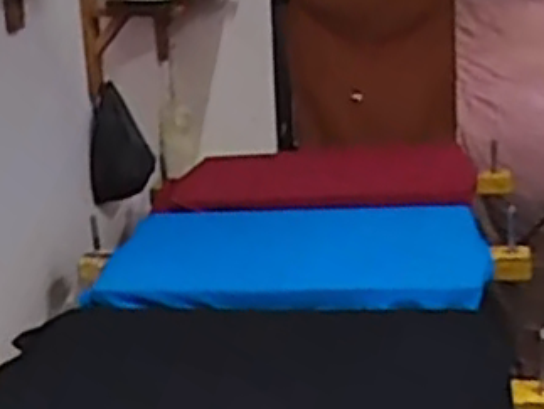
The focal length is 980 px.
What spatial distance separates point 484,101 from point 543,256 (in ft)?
1.23

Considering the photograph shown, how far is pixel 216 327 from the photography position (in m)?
1.49

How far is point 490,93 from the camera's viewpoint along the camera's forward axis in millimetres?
2302

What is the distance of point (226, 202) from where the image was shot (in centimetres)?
208.4

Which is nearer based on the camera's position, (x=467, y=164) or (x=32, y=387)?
(x=32, y=387)

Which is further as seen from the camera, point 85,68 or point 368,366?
point 85,68

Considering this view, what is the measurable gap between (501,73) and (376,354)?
97.5 cm

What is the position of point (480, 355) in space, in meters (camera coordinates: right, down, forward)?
(0.294, 0.214, 1.428)

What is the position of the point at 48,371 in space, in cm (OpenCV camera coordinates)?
(-33.3, 24.9, 143.7)

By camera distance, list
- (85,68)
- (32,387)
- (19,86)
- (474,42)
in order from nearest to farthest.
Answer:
(32,387), (19,86), (85,68), (474,42)

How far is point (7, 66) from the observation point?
1691mm

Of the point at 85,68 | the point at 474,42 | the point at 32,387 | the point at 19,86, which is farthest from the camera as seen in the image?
the point at 474,42

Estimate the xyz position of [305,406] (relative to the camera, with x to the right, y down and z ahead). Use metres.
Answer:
(0.050, 0.305, 1.494)

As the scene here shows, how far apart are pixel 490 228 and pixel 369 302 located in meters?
0.89

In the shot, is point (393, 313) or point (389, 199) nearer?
point (393, 313)

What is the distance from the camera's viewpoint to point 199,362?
150.5cm

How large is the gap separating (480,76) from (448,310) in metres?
0.99

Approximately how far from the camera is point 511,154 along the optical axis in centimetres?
245.5

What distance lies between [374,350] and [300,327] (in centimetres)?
11.2

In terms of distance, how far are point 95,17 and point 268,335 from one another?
0.80 meters

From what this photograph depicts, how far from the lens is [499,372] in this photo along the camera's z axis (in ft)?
4.70

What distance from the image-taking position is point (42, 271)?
1822mm

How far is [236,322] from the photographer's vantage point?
1485mm
